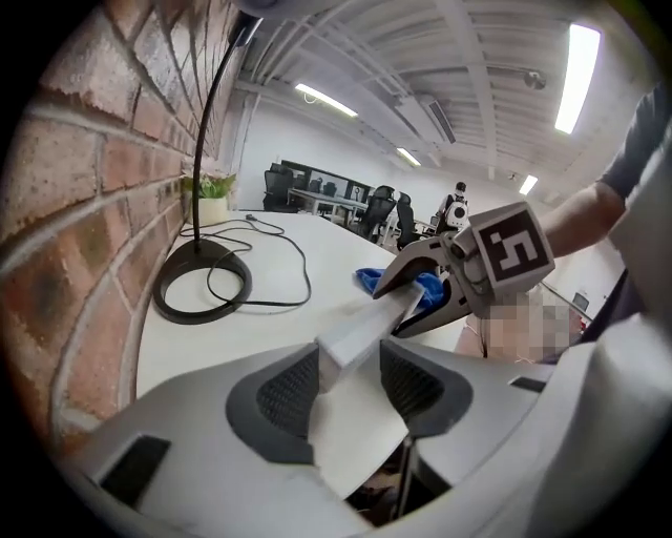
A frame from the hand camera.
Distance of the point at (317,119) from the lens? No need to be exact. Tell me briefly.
Around 293 cm.
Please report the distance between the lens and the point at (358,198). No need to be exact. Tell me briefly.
Depth: 472 cm.
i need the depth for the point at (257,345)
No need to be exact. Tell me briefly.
Maybe 14 cm.
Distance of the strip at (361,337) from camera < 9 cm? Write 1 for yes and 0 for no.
0
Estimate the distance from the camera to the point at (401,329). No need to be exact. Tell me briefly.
Depth: 18 cm.
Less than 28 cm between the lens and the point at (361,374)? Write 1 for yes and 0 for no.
1
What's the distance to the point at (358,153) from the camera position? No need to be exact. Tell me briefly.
Around 412 cm.
